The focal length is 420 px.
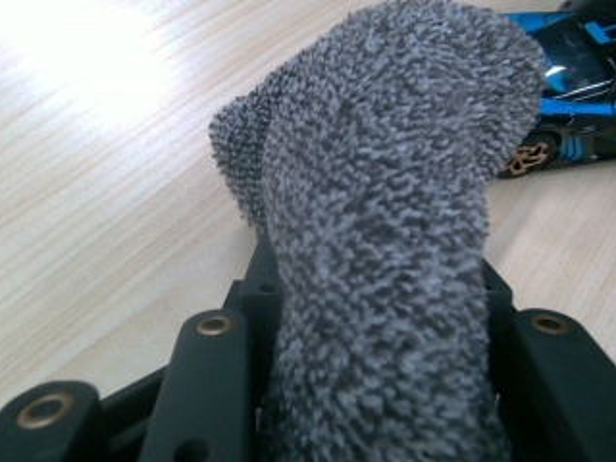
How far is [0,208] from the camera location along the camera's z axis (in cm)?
15.3

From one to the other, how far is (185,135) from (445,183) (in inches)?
5.03

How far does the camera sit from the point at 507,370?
6.9 centimetres

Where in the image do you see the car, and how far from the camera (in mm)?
[613,66], 140 mm

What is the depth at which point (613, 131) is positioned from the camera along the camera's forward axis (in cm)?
14.2

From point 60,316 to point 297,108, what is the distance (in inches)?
4.09

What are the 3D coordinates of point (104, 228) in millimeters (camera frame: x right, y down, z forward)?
(-71, -1, 148)

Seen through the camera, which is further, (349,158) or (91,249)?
(91,249)

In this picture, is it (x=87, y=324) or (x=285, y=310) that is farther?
(x=87, y=324)

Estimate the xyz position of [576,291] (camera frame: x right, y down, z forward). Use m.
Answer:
(0.086, 0.020, 0.132)

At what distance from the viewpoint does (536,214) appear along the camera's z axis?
14.7 centimetres

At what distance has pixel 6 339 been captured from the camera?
0.421 ft

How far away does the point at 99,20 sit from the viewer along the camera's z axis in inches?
8.29

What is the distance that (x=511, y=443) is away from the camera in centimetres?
6.3

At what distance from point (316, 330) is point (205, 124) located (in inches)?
5.16

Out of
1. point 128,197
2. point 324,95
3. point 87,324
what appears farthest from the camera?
point 128,197

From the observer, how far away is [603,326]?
126 mm

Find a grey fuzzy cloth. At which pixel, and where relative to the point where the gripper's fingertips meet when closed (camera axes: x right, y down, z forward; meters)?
[382,193], offset (0.000, -0.014, -0.046)
